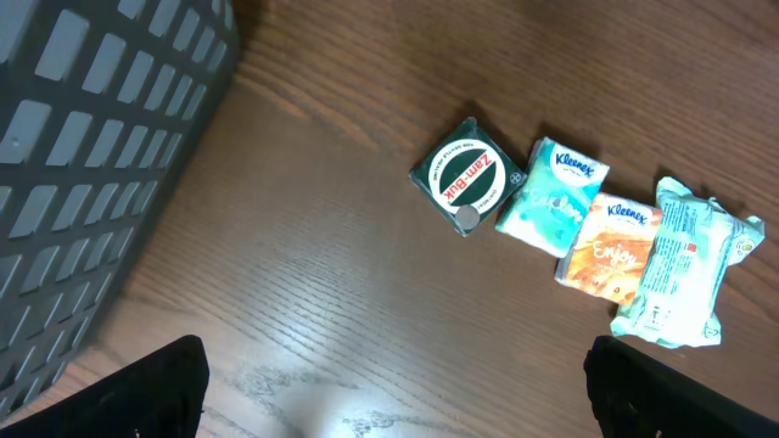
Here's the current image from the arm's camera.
What left-right shift would put the TCP in line with the teal tissue pack located at (x=542, y=219)? Reply in plain English.
=> Approximately 10.7 centimetres to the right.
How far ahead, along the approach direction, is the teal tissue pack located at (x=542, y=219) from the gripper fingers? Reply in plain English.
=> 18.2 centimetres from the fingertips.
